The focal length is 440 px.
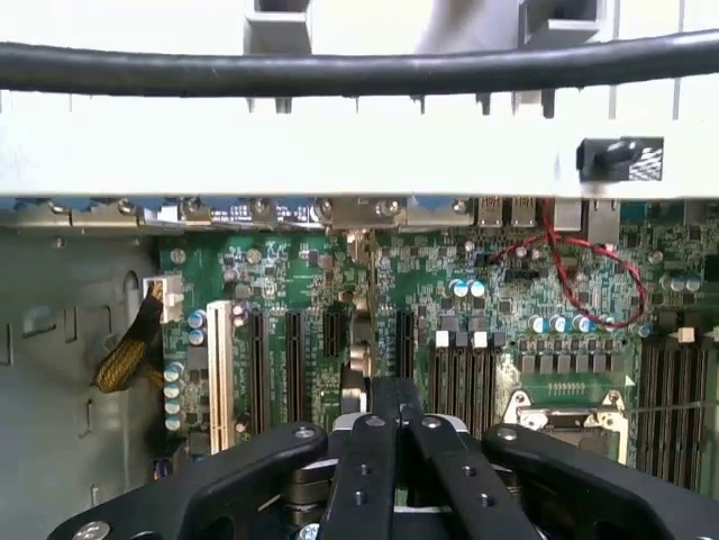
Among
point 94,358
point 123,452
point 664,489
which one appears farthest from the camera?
point 123,452

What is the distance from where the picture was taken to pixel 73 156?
0.090m

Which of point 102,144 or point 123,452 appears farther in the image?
point 123,452

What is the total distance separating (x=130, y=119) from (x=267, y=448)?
0.075 meters

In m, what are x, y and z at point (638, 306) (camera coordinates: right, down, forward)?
(0.162, 0.018, 0.253)

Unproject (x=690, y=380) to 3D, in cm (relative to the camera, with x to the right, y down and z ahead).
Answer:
(19.4, 6.2, 25.6)

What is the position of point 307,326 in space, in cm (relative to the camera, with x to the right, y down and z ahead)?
(-2.9, 2.9, 24.9)

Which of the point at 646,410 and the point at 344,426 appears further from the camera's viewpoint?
the point at 646,410

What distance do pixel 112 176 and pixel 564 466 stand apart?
0.112 m

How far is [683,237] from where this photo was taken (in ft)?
0.828

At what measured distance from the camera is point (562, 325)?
0.249 metres

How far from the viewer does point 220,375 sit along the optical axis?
236 mm

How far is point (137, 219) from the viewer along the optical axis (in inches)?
5.29

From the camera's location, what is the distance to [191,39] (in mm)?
248

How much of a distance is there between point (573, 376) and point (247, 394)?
7.38 inches

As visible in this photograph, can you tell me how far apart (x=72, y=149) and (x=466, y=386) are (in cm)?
22.0

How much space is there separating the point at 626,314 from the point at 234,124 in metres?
0.249

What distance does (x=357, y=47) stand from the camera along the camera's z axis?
252mm

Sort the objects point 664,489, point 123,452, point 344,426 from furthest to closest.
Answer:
point 123,452 > point 344,426 > point 664,489

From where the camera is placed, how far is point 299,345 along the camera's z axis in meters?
0.240

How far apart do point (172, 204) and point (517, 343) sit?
7.87 inches

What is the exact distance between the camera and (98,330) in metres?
0.198

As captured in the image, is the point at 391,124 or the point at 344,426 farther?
the point at 344,426
